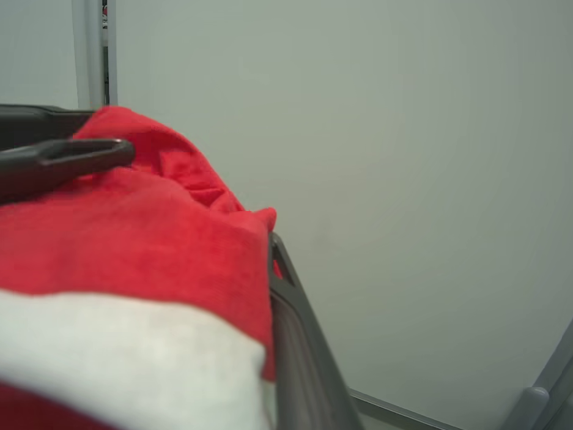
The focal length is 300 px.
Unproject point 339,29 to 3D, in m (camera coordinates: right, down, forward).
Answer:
(0.086, -0.304, 0.498)

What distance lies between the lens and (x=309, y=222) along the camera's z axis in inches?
24.06

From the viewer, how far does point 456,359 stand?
60.6cm

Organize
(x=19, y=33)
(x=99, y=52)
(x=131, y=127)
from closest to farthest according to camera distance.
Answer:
(x=131, y=127) < (x=19, y=33) < (x=99, y=52)

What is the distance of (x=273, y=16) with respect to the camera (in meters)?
0.514

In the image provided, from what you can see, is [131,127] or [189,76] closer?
[131,127]

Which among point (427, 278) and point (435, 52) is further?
point (427, 278)

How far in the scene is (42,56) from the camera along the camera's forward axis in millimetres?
446

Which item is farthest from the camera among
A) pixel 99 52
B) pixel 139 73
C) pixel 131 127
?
pixel 139 73

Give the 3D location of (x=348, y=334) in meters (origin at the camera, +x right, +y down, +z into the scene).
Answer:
(0.131, 0.254, 0.655)

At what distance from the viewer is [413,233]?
56.7 centimetres

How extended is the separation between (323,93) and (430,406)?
0.664m

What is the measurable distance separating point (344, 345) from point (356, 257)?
0.209 meters

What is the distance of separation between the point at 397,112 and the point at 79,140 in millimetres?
506

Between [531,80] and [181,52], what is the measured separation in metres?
0.587

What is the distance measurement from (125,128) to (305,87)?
0.462m

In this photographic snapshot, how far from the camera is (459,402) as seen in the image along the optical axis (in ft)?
2.058

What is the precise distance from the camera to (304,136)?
0.566 meters

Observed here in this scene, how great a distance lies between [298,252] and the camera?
2.083 ft

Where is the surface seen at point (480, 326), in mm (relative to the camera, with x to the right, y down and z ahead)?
(350, 202, 579)

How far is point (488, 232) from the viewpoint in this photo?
1.758ft

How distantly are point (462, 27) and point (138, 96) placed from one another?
609 millimetres

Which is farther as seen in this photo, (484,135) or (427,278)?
(427,278)
